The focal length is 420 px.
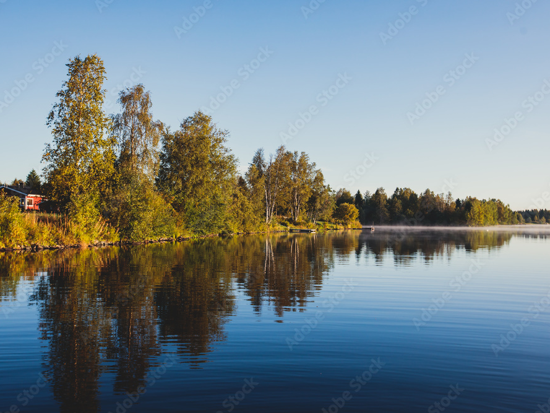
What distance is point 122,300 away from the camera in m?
13.3

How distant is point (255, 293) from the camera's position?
15.6m

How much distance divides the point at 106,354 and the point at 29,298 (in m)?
7.10

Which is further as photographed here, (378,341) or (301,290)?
(301,290)

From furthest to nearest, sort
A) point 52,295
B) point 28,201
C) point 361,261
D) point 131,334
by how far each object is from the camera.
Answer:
1. point 28,201
2. point 361,261
3. point 52,295
4. point 131,334

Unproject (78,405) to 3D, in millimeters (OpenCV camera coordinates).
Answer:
(-2930, 2966, 6199)

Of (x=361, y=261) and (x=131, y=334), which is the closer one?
(x=131, y=334)

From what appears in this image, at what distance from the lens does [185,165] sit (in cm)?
5534

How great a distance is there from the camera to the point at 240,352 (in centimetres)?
877

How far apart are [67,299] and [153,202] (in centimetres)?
3148

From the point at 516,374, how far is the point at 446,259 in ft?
75.0

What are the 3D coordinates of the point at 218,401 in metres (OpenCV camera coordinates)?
(-0.89, 3.03, 6.46)

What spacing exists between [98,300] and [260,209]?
6661cm

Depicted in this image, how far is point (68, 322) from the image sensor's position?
1069 cm

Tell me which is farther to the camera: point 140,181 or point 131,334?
point 140,181

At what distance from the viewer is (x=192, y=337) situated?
9.68m

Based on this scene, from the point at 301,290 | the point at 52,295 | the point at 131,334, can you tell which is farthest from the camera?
the point at 301,290

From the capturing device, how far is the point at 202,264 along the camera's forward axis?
78.4 ft

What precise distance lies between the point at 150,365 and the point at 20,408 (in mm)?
2182

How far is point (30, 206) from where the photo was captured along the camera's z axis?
7544 centimetres

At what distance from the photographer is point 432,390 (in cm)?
710

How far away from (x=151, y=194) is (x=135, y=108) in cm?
1378

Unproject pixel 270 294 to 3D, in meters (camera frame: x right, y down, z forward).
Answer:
(-0.17, 3.27, 15.51)
